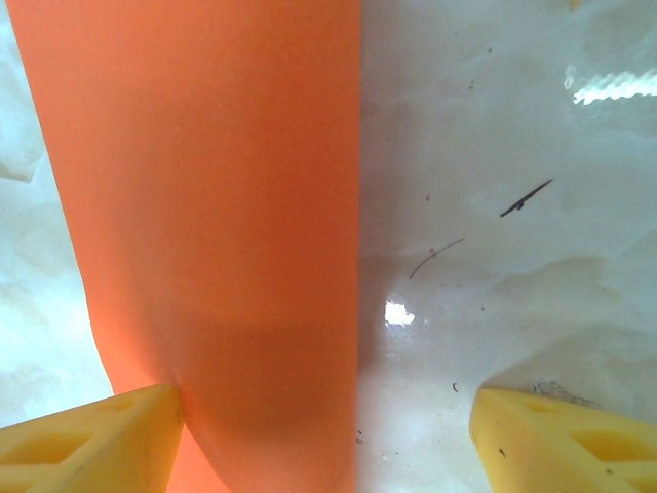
far object the point at (285, 75) vs the point at (340, 477) ... The point at (340, 477).
camera range to the paper at (205, 205) ... 3.4 inches.
the point at (468, 381) z distance from camera ... 3.5 inches.
depth reading for the point at (192, 184) ... 3.4 inches.
camera depth of the point at (10, 432) ... 2.7 inches.
estimated depth of the point at (303, 240) ... 3.3 inches.
camera depth of the point at (656, 335) ... 2.9 inches.
